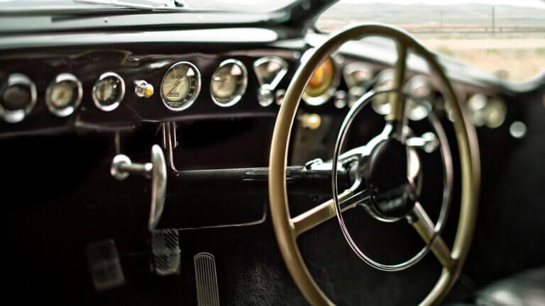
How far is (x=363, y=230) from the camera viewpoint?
1023mm

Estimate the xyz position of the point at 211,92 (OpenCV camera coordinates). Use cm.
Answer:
(-13, -12, 104)

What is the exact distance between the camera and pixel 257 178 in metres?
0.97

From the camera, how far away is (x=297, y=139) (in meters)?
1.11

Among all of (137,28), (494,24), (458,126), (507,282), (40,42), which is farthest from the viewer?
(494,24)

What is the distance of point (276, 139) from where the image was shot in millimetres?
802

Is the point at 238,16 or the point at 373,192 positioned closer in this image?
the point at 373,192

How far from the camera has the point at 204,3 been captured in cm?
117

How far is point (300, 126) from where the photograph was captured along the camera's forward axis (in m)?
1.14

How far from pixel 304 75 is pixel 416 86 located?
2.49 ft

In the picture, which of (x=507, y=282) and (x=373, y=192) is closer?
(x=373, y=192)

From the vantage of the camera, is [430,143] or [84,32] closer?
[84,32]

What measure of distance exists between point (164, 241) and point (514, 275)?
1.01 metres

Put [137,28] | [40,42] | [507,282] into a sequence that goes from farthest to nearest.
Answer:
[507,282], [137,28], [40,42]

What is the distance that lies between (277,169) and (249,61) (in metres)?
0.38

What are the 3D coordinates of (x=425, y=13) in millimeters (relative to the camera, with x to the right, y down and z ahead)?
(437, -400, 1459)

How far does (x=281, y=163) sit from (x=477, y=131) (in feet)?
3.36

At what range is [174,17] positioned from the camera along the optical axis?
1.02 meters

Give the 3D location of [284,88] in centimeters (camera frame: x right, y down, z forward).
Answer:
(3, -14, 113)

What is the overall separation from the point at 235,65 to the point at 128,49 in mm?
279

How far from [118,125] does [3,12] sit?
0.24m

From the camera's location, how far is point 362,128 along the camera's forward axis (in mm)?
1170

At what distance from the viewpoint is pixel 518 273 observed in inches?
57.4
